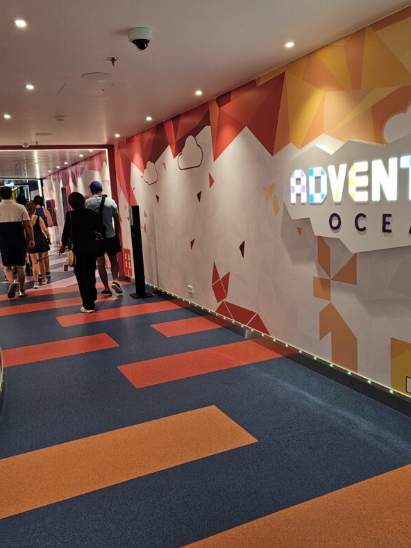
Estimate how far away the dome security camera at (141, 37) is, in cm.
319.3
